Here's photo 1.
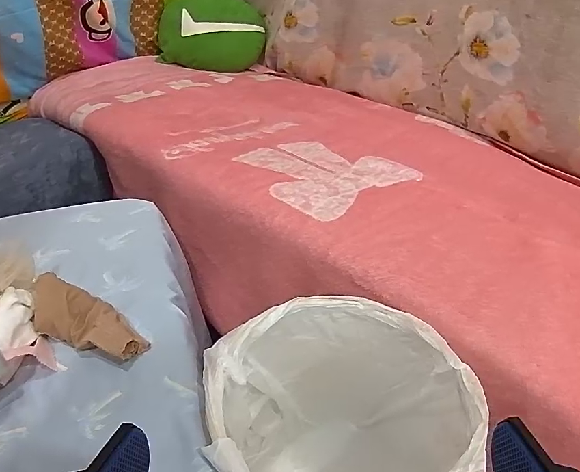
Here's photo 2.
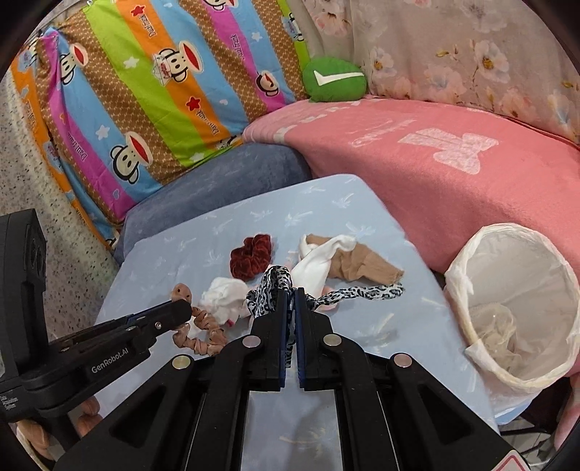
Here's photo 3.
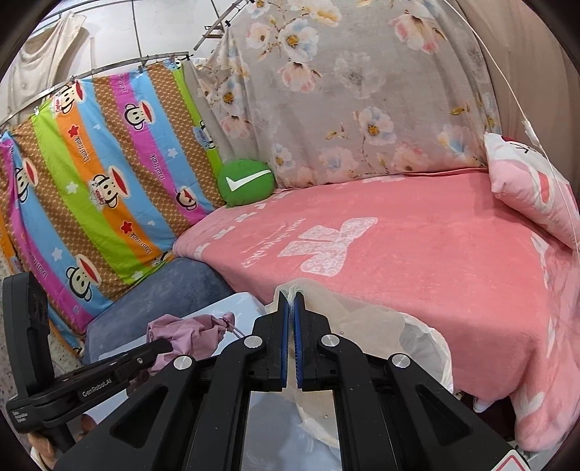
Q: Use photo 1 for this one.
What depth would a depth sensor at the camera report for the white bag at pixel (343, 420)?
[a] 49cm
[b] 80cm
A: a
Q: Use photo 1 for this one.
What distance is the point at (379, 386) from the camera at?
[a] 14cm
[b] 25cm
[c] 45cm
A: c
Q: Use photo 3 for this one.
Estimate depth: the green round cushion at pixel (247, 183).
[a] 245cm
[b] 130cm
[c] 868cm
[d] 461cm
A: b
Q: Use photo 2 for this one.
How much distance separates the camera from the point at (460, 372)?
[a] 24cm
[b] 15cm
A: b
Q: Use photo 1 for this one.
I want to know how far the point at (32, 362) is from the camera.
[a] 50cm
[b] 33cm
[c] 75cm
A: b
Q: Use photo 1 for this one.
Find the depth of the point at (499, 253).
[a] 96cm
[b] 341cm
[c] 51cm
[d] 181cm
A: c
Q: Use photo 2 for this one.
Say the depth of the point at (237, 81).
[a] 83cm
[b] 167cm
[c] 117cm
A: a
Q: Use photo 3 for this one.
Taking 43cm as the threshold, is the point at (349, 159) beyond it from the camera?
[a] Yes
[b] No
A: a
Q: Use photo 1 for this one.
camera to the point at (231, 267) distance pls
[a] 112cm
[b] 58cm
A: b
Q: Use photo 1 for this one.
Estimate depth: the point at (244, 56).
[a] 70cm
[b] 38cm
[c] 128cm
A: c
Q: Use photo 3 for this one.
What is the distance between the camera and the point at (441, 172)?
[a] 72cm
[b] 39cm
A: a
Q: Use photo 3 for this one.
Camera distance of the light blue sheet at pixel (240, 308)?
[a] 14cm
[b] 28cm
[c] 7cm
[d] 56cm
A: d
